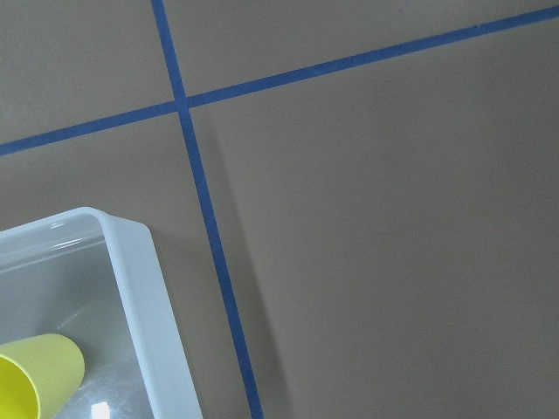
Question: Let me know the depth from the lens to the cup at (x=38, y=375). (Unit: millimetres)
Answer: 280

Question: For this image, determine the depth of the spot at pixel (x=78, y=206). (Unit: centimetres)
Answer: 34.9

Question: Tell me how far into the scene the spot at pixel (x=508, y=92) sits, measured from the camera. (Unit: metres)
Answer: 0.350

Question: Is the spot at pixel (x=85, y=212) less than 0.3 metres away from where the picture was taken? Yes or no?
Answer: yes

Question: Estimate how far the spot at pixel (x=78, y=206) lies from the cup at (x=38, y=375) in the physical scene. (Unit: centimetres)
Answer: 13.7

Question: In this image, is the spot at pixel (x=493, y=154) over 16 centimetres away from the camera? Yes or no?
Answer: yes

